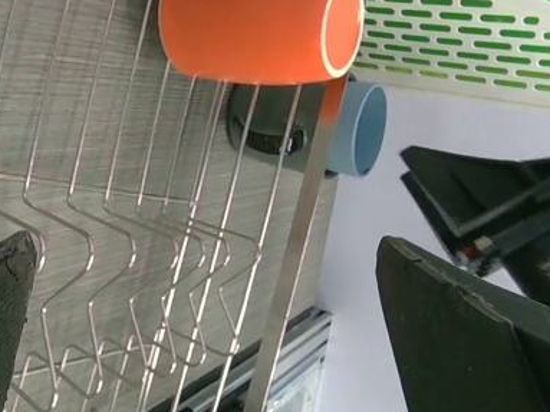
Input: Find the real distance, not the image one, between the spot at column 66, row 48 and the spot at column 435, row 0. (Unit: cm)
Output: Around 31.3 cm.
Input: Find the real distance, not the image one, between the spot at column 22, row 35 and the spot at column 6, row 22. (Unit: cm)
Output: Around 1.1 cm.
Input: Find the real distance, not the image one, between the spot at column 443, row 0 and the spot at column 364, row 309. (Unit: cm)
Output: Around 50.2 cm.
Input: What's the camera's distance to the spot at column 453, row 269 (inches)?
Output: Around 4.6 in.
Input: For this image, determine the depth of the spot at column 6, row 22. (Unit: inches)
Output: Around 10.5 in.
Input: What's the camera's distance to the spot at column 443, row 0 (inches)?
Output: Around 18.5 in.
